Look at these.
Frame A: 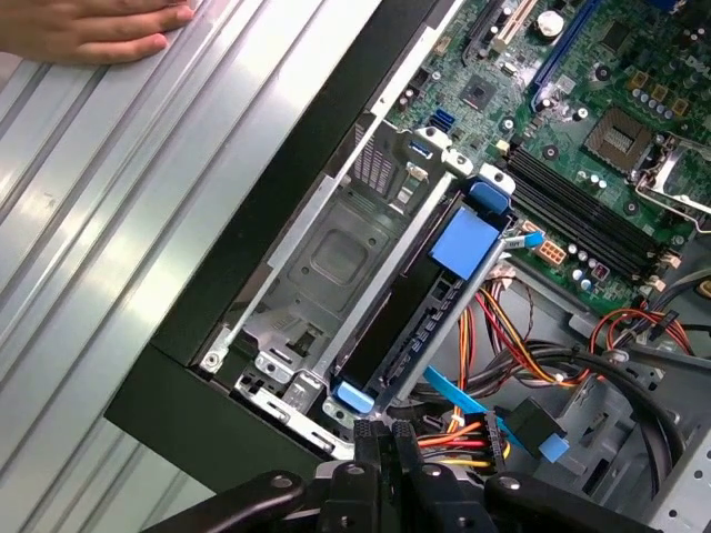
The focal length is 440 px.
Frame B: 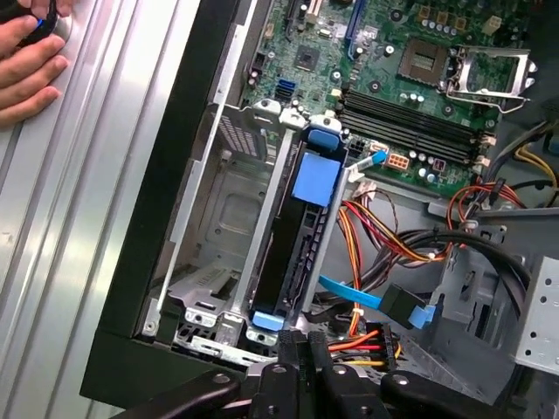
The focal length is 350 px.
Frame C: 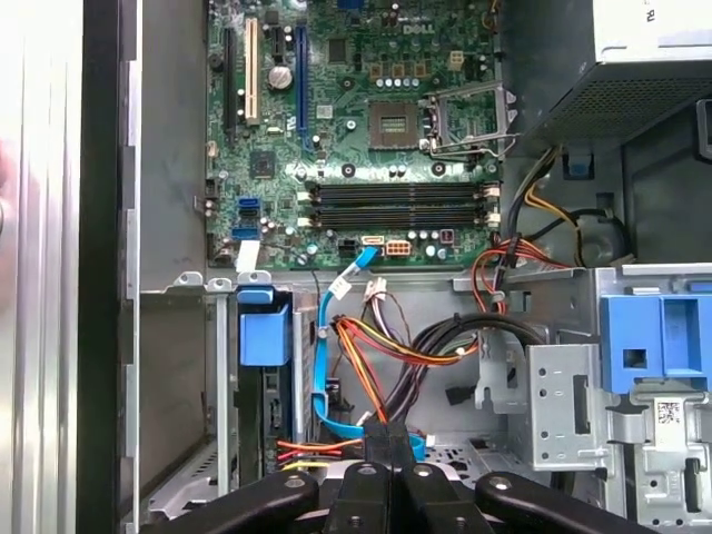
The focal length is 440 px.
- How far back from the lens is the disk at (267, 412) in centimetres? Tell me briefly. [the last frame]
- Close to 22.5 cm.
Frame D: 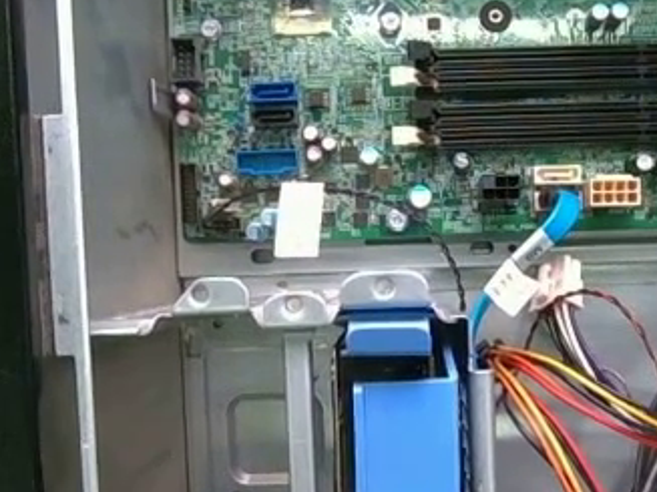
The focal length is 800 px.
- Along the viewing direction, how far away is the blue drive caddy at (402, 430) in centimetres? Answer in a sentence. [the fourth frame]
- The camera is 15.6 cm from the blue drive caddy at (402, 430).
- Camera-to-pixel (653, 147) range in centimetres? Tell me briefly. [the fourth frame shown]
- Maybe 28.7 cm.
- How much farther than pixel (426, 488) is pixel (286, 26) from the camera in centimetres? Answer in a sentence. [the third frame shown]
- Pixel (286, 26) sits 27.1 cm further back.
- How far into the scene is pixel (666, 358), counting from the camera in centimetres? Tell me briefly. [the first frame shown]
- About 27.4 cm from the camera.
